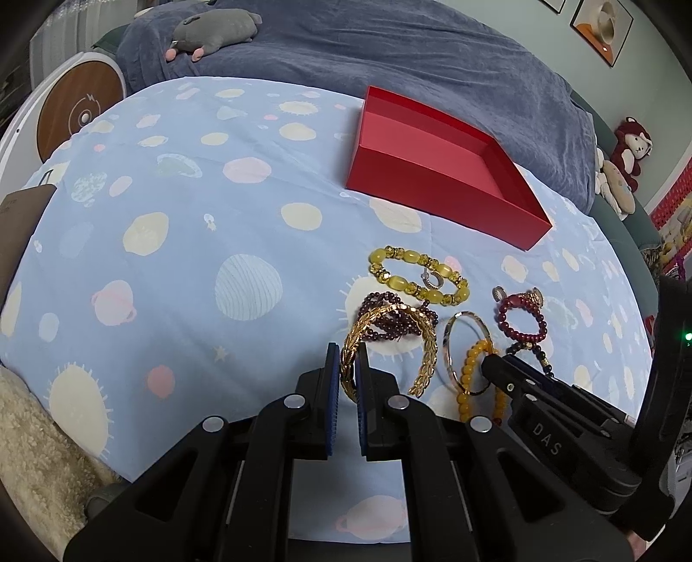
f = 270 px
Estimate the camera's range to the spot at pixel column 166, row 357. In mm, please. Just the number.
126

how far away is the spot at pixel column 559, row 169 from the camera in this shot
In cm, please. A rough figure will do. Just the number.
83

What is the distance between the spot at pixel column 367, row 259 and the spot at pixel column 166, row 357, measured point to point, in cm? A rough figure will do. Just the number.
16

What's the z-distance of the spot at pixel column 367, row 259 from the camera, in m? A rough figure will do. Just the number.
0.20

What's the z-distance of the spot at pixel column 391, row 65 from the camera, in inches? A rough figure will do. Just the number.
33

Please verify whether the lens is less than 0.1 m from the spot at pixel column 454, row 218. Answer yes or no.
No

